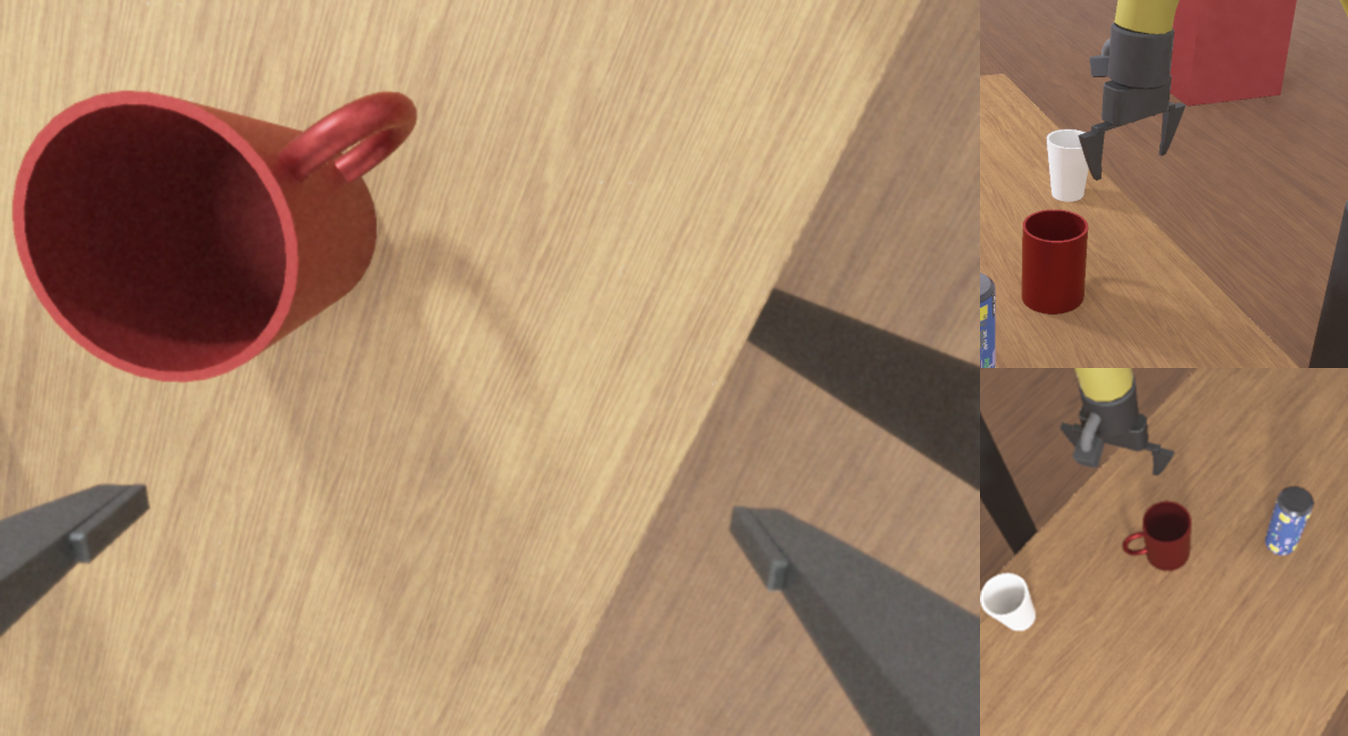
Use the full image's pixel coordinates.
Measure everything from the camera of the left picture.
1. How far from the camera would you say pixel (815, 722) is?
Roughly 133.9 cm
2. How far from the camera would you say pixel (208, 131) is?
Roughly 20.1 cm
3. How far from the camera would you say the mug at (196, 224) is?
Roughly 24.1 cm
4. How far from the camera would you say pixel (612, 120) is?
Roughly 23.4 cm
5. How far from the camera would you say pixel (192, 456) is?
Roughly 28.2 cm
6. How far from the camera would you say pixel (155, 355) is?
Roughly 17.5 cm
